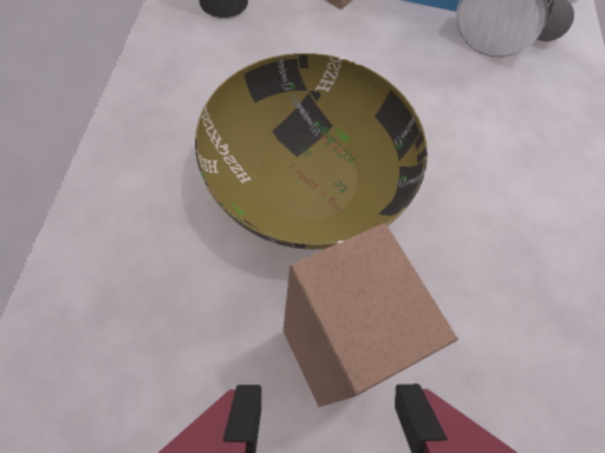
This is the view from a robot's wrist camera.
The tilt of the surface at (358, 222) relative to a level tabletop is 39°.
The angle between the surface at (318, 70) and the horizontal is 71°.
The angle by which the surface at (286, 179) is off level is 0°.
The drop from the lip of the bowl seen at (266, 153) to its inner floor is 2.1 inches.
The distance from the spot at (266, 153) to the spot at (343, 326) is 9.3 inches.
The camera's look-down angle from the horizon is 65°.
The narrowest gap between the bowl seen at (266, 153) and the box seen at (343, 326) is 1.1 inches.
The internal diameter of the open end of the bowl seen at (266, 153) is 6.9 inches.
